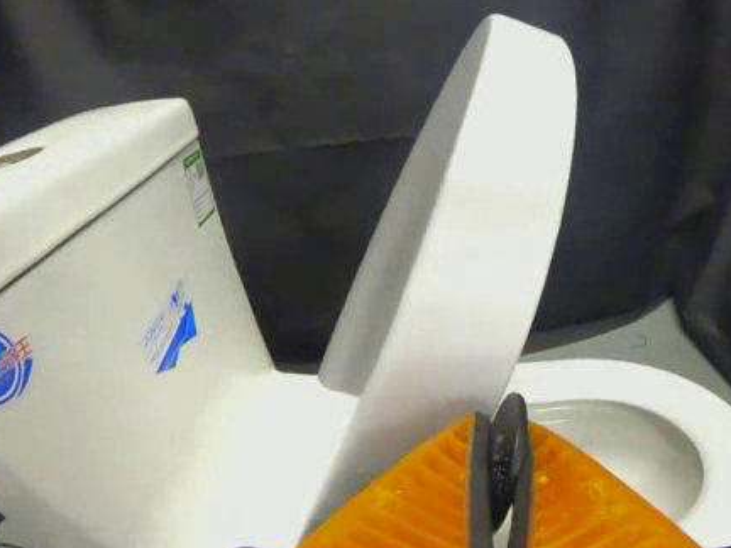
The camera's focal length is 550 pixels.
What's the range from the camera to point (x=408, y=149)? In inches, please. Reply in plain English. Somewhere near 38.6 in.
Is point (x=202, y=4) at a shallower depth than point (x=708, y=347)? (yes/no) yes
Which one is closer to the lens, point (x=176, y=173) or point (x=53, y=178), in this image? Reply in plain English. Closer: point (x=53, y=178)
Which has the larger distance to the camera, point (x=432, y=2) or point (x=632, y=202)? Reply in plain English. Point (x=632, y=202) is the more distant one.
Please estimate how far point (x=408, y=149) lies from point (x=202, y=4). In inches, please. Reply in plain English. My estimate is 19.4 in.
How far is point (x=632, y=202) from point (x=53, y=178)? In inches, please. Reply in plain English. Roughly 43.3 in.
